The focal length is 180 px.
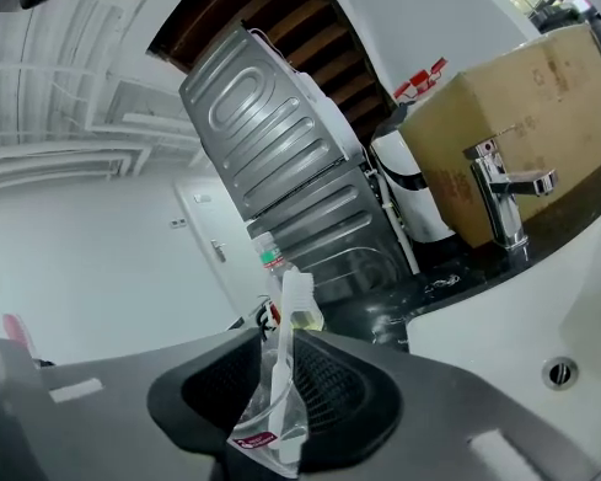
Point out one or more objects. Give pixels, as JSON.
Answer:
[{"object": "white toothbrush", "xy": [284, 342]}, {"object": "faucet", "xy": [504, 196]}]

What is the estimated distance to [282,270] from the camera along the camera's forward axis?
0.321 metres

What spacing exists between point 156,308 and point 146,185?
1.421 m

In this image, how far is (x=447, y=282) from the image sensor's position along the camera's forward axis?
26.0 cm

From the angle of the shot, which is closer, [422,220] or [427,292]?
[427,292]

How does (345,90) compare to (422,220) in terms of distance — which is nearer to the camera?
(422,220)

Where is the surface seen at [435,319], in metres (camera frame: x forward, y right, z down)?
(0.221, 0.188, 0.108)

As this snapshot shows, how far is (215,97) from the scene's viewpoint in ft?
2.066

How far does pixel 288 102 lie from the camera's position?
1.822 ft

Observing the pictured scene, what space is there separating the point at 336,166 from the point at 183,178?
2.445m

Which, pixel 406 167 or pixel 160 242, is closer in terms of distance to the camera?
pixel 406 167

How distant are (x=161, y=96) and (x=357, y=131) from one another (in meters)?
2.208

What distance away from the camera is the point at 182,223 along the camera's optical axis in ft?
6.496

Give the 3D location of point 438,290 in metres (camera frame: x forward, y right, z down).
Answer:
(0.259, 0.218, 0.079)

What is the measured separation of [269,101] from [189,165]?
93.35 inches

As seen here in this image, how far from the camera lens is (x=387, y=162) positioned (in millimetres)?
1159

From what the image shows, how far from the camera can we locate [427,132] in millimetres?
436

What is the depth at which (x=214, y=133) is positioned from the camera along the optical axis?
0.683m
